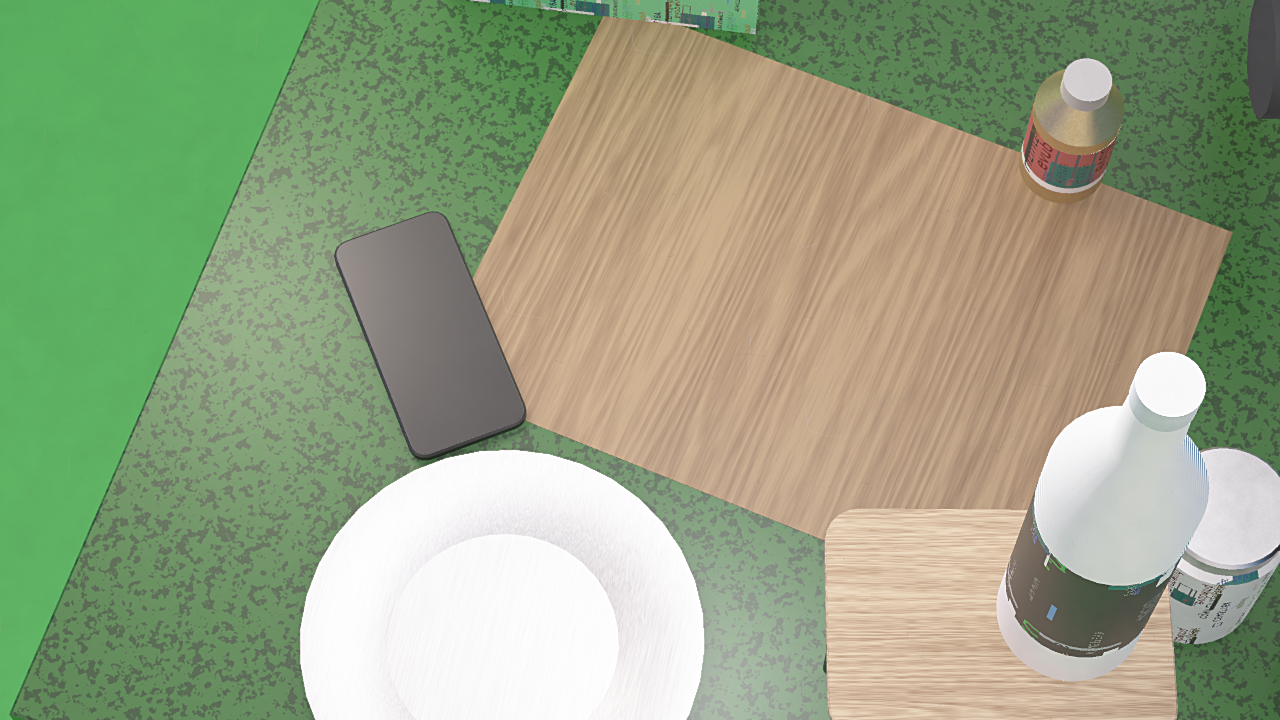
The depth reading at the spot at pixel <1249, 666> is 1.74 m.
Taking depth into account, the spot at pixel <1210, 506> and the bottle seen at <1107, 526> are 0.35 m apart.
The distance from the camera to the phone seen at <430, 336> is 1.81 m.
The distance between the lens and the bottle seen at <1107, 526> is 1.30 m.
